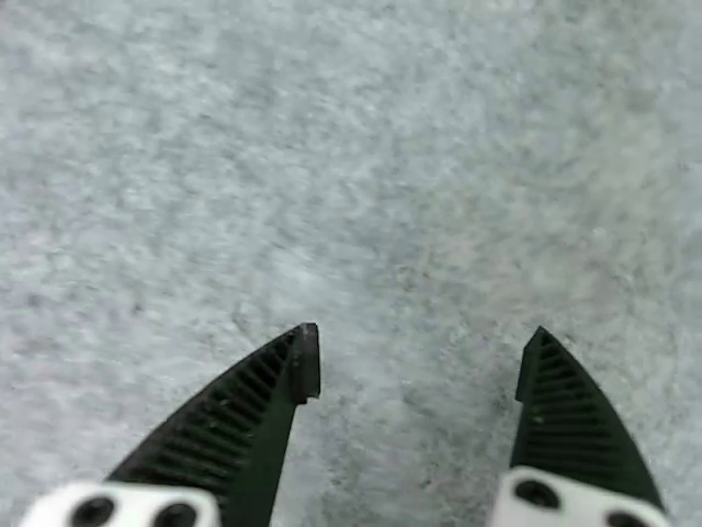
what depth is the point at column 324, row 511 at
Answer in centimeters.

16.9 cm

Distance of the point at column 79, row 480 from camera < 8 cm?

no

depth from camera for the point at column 126, row 144
Answer in centimeters.

13.9 cm

Find the distance between the point at column 663, row 213 and the camera. Answer in centimeters.

15.9 cm

Estimate the distance from the camera to the point at column 544, row 156. Answer in centimeters.

15.2 cm

Compute the depth of the point at column 507, row 191 in camera coordinates. Answer in centimeters.

15.3 cm

The point at column 146, row 152 — depth in centimeters?

14.0 cm

